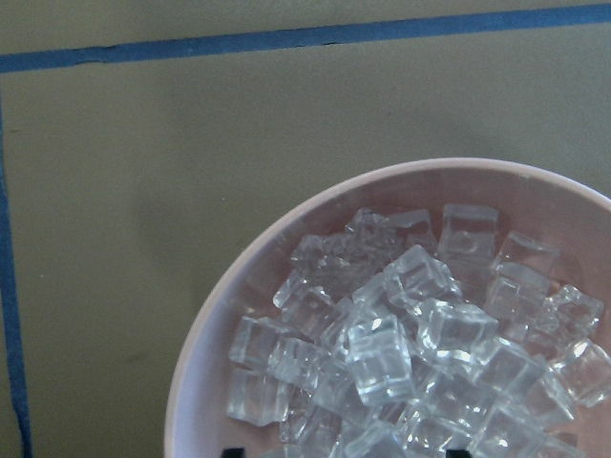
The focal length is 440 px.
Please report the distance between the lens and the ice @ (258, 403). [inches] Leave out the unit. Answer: 8.0
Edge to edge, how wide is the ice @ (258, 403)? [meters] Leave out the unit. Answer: 0.027
